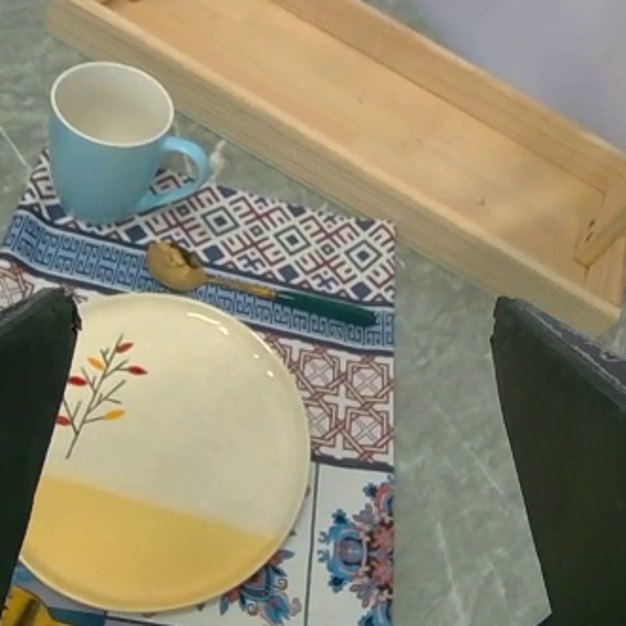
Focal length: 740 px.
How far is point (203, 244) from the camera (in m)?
0.588
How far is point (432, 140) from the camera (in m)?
0.761
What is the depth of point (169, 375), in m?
0.503
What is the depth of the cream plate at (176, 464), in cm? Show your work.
Physical size ≈ 20.1 cm
Edge pixels: (142, 611), (216, 310)
Apparent size = √((216 − 142)² + (611 − 310)²) = 310 px
Distance = focal length × physical size / apparent size = 740 × 20.1 / 310 = 48.0 cm
